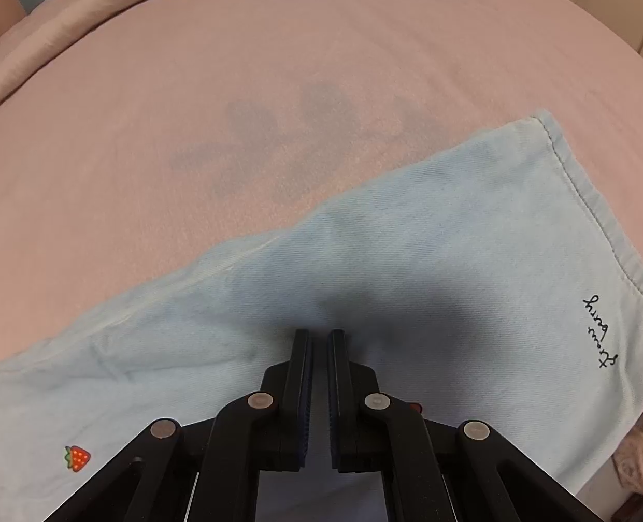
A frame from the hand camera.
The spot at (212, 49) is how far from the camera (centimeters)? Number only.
21.2
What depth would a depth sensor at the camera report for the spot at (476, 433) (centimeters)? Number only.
6.4
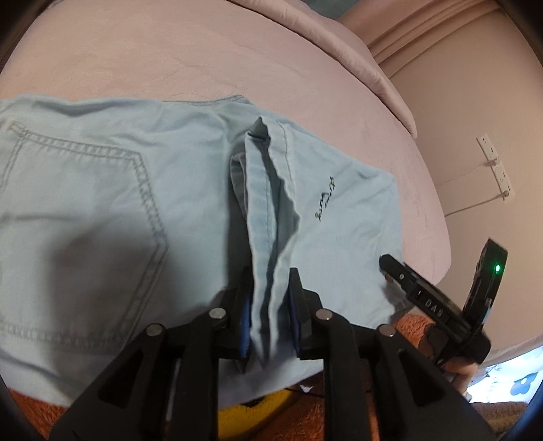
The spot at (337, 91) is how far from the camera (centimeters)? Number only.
32.8
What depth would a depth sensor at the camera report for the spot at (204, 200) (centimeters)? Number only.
10.7
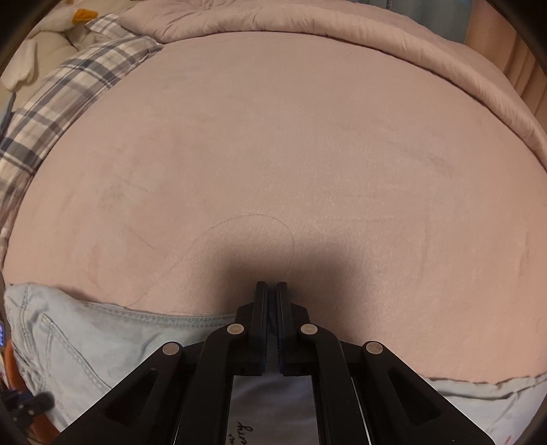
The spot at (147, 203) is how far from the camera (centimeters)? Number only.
13.5
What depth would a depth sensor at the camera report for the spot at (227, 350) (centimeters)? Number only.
6.4
